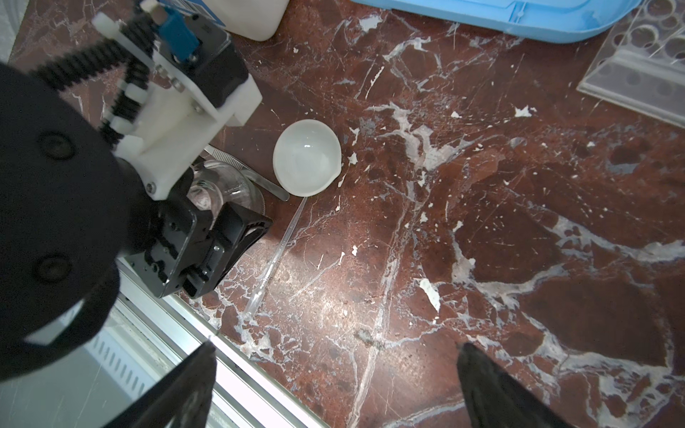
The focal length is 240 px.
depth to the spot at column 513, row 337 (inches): 7.5
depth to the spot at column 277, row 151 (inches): 9.0
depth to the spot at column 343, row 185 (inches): 9.2
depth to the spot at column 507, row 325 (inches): 7.6
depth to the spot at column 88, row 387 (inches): 12.1
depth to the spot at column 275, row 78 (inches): 10.2
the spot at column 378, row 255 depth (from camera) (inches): 8.7
